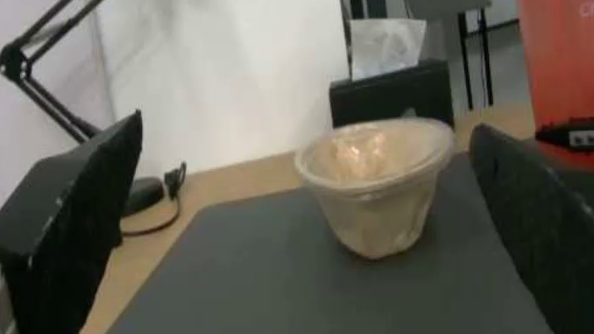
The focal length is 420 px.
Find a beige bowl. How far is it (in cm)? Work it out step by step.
Position in the image: (391, 182)
Edges: (324, 212), (453, 151)
Apparent span = sqrt((453 - 324)^2 + (212 - 151)^2) = 143 px
Physical span ≈ 11.4 cm
Depth = focal length * physical span / apparent span = 420 * 11.4 / 143 = 33.5 cm
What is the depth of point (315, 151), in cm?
47.9
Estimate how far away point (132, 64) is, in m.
0.946
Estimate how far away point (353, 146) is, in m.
0.500
